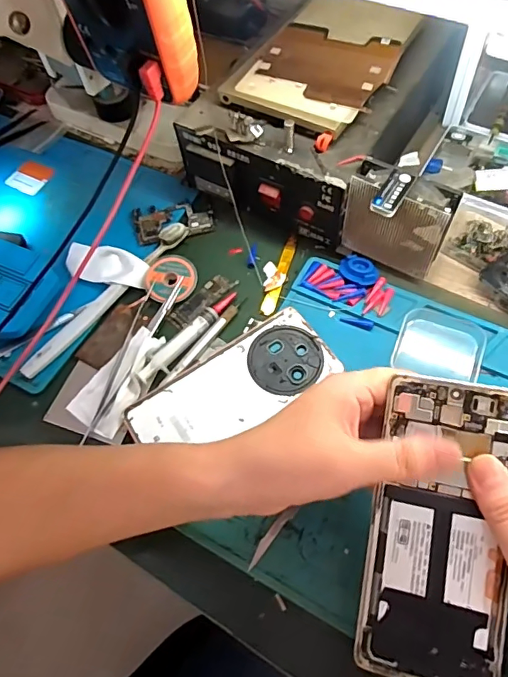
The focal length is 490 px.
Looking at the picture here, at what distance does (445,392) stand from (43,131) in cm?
50.5

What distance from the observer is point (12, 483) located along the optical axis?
301 mm

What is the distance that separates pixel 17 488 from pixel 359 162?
327 mm

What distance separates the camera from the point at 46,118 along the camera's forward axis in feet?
1.797

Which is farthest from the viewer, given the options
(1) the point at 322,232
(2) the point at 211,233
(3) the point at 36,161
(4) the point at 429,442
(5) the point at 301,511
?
(3) the point at 36,161

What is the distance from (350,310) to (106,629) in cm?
97.4

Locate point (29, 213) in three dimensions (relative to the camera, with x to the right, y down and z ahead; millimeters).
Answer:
(-219, -124, 482)

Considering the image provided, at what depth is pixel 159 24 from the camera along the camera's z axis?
291 mm

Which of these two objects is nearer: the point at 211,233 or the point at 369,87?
the point at 369,87

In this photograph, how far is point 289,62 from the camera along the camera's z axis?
0.406 m

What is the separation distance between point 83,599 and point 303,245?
92.0 centimetres

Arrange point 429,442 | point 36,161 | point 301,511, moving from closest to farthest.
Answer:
1. point 429,442
2. point 301,511
3. point 36,161

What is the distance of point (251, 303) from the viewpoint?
1.379ft

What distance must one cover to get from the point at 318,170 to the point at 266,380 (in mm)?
168

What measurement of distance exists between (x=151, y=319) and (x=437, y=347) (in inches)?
9.28

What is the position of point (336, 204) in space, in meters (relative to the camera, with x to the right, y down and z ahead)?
(0.068, -0.108, 0.382)

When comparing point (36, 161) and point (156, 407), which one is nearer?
point (156, 407)

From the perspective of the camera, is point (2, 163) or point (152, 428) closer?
point (152, 428)

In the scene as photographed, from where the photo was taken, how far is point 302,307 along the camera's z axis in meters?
0.414

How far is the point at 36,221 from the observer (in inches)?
18.75

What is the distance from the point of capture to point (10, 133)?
539 mm

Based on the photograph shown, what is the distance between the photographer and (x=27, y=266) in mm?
439

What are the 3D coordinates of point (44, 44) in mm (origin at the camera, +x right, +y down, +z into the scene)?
(-170, -242, 395)
